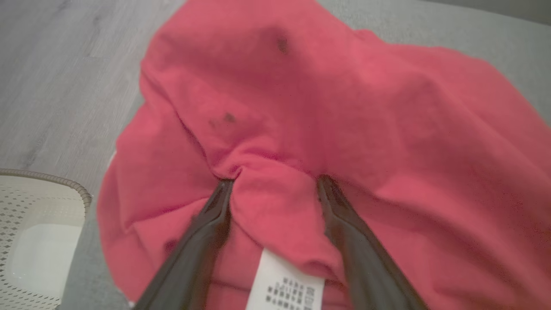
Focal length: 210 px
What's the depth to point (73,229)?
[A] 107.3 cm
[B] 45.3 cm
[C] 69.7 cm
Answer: B
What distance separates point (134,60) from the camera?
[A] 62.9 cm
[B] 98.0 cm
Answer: A
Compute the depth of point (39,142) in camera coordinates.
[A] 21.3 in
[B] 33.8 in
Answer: A
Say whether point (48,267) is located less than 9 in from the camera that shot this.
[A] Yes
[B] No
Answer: B
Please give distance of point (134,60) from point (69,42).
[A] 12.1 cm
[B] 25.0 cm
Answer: B
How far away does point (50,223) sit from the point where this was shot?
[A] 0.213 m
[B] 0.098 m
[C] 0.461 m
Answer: C
